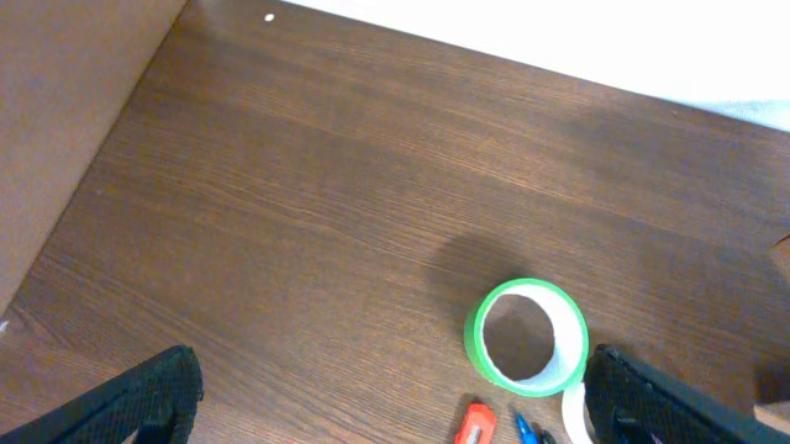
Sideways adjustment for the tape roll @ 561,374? right 132 mm
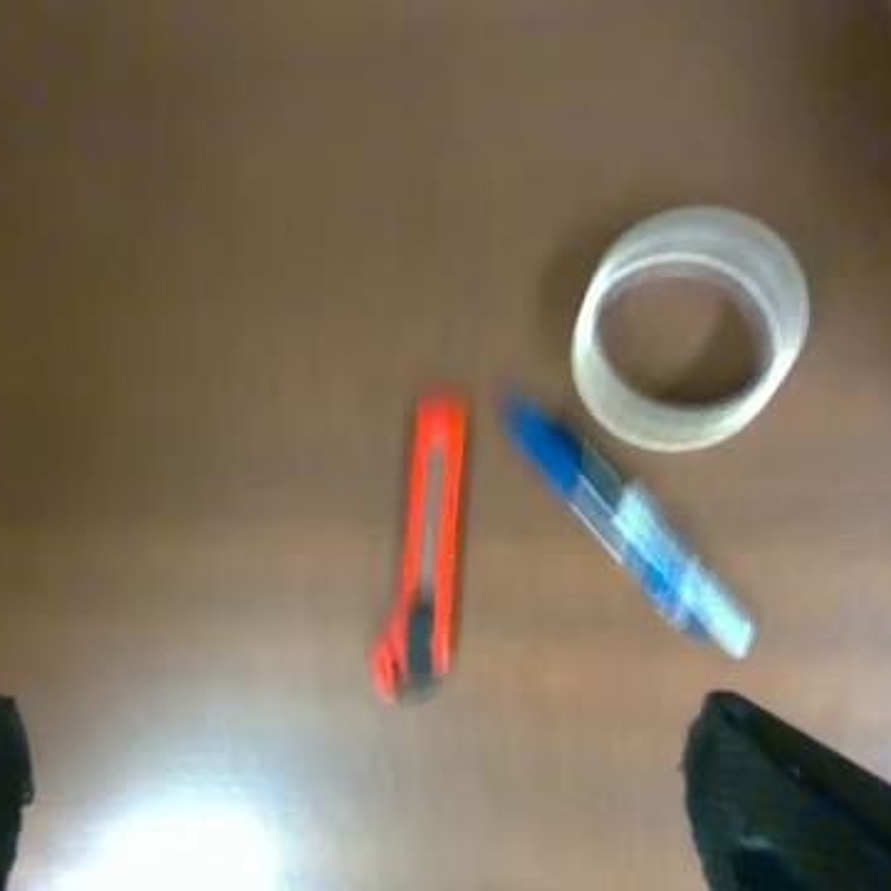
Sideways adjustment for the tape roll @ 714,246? right 165 mm
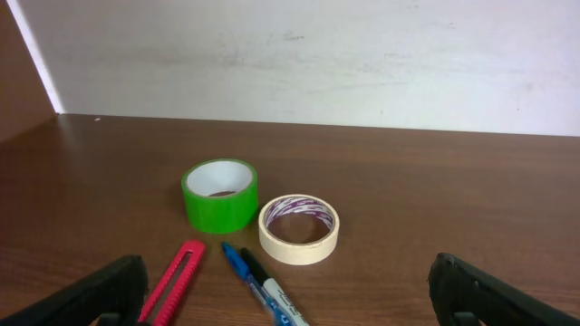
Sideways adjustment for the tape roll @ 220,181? left 93 mm
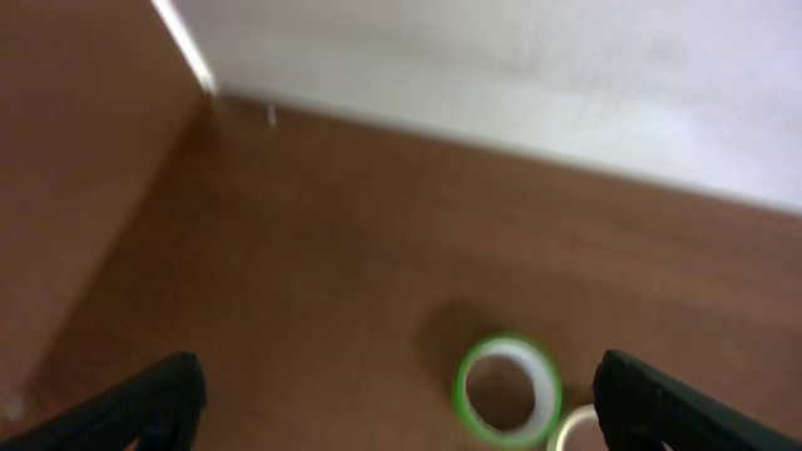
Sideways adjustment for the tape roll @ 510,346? right 101 mm
